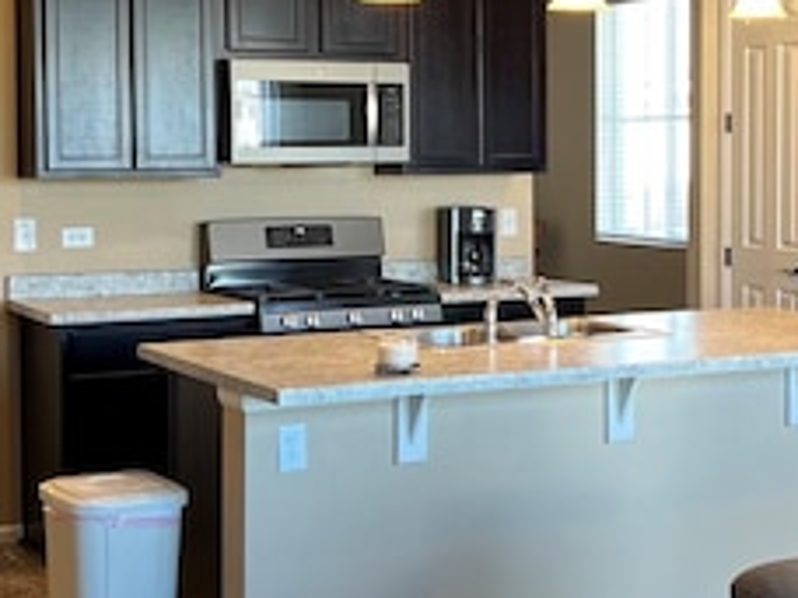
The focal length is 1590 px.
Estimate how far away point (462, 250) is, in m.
6.910
